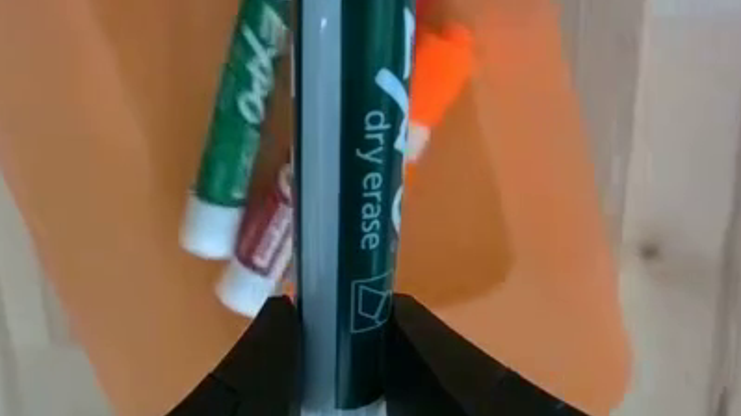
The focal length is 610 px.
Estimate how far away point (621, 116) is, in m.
0.19
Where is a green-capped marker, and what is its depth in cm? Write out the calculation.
Pixel: (216, 203)
Edges: (223, 71), (274, 83)
Size in pixels = √((274 − 223)² + (83 − 71)²) = 52 px
True size ≈ 1.6 cm
Depth = focal length × true size ÷ size in pixels = 610 × 1.6 ÷ 52 = 18.8 cm
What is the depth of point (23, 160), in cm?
21.3
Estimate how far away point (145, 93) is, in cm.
20.1
